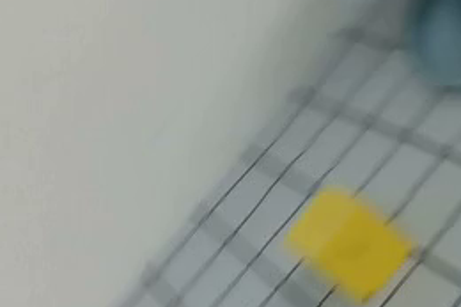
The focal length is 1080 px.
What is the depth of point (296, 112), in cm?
65.4
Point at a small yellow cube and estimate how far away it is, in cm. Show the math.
Location: (341, 235)
Opposite edges: (305, 208), (390, 277)
Size in the image = sqrt((390 - 305)^2 + (277 - 208)^2) = 109 px
Real size ≈ 4.9 cm
Depth = focal length * real size / size in the image = 1080 * 4.9 / 109 = 48.6 cm
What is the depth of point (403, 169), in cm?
52.0
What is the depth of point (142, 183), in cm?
64.5
